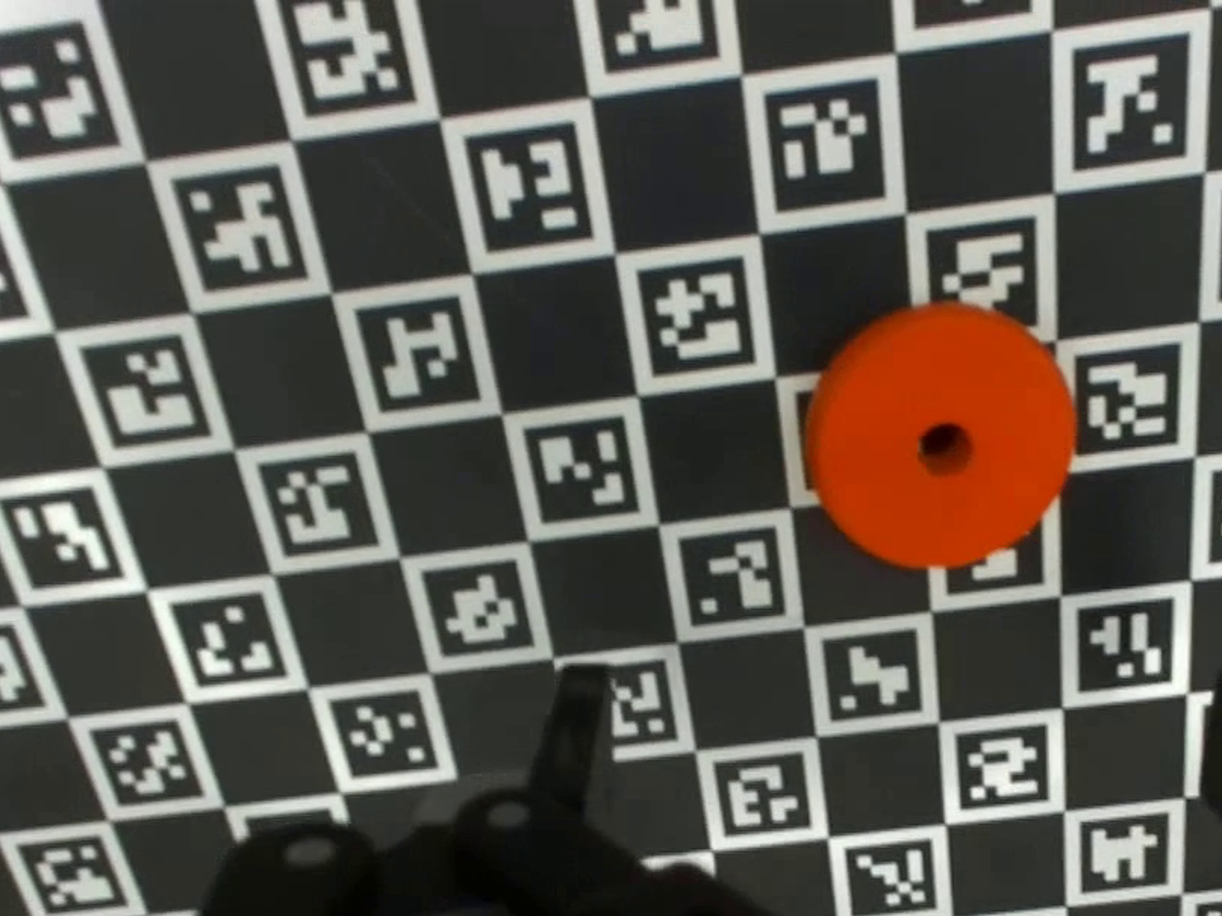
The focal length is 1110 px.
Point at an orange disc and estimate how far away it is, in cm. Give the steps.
Position in the image: (938, 414)
Endpoints: (819, 495), (1060, 374)
Span in pixels = sqrt((1060 - 819)^2 + (495 - 374)^2) = 270 px
Real span ≈ 3.6 cm
Depth = focal length * real span / span in pixels = 1110 * 3.6 / 270 = 14.8 cm
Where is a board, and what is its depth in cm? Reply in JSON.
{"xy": [293, 315], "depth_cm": 15.6}
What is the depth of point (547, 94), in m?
0.145
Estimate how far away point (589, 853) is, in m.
0.108
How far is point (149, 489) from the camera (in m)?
0.166
